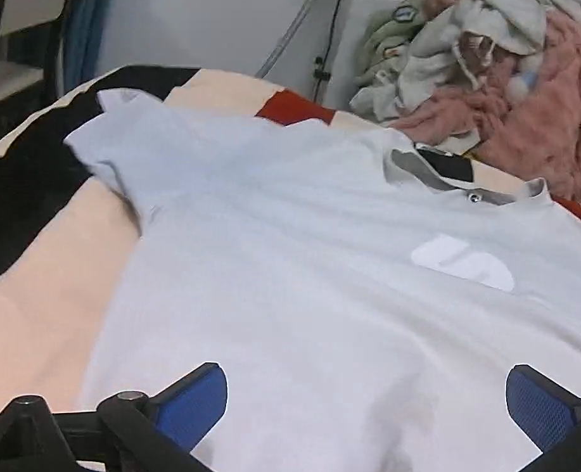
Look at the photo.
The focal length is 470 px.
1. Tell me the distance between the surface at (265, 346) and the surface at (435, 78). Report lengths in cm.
106.1
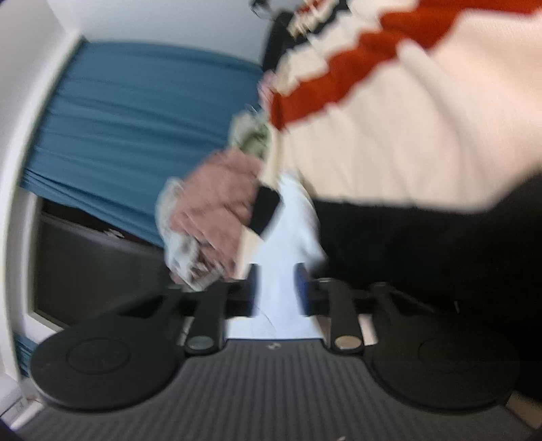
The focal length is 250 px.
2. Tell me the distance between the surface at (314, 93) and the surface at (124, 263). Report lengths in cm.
176.3
